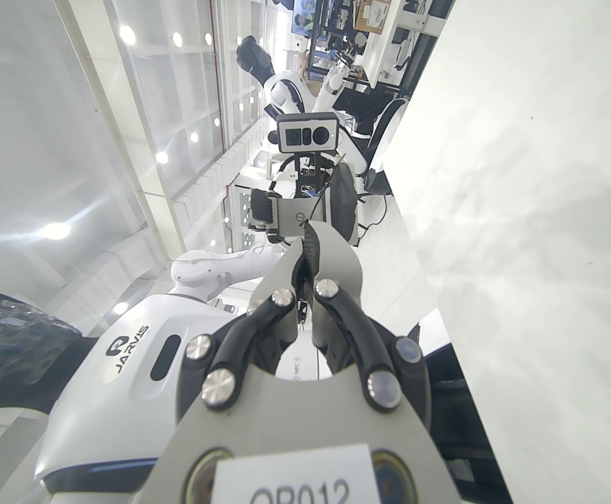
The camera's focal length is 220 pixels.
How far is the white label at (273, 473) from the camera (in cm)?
4.6
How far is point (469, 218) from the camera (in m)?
0.24
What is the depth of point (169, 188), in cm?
416.0
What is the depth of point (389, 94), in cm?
189.3
